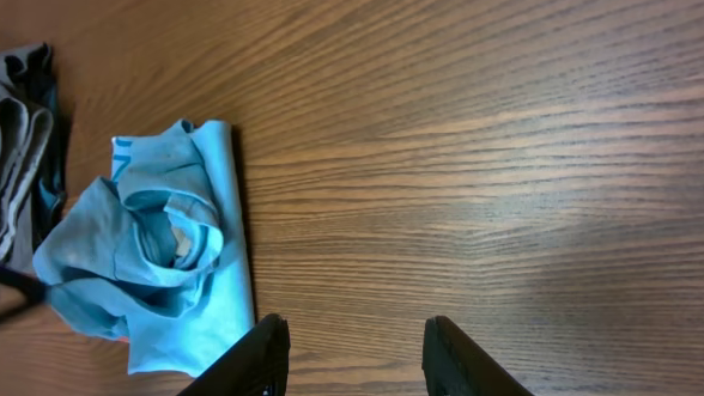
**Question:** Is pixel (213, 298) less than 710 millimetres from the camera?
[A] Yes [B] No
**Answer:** A

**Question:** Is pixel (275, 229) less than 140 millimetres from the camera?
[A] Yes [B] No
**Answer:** B

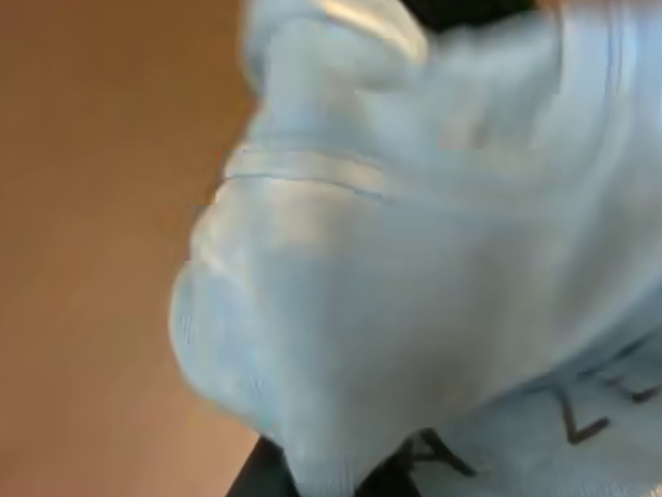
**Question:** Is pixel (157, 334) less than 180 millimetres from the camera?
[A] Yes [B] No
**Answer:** B

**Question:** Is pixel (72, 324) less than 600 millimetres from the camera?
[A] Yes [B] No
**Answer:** A

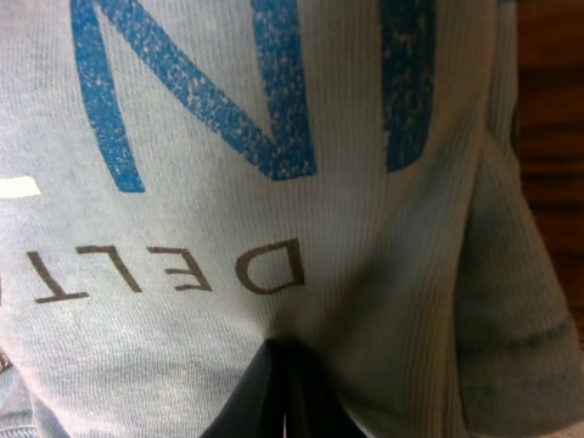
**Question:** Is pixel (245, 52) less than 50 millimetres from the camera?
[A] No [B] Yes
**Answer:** A

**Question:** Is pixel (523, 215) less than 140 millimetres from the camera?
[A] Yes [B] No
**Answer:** A

